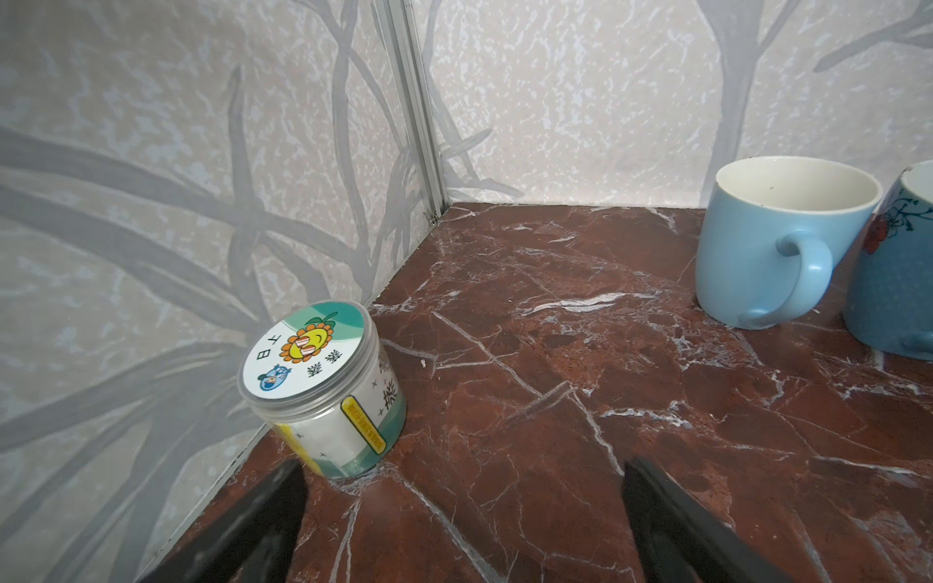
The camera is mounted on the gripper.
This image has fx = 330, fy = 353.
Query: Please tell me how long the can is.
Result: 11.4 cm
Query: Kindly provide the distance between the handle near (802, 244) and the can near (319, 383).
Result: 28.3 cm
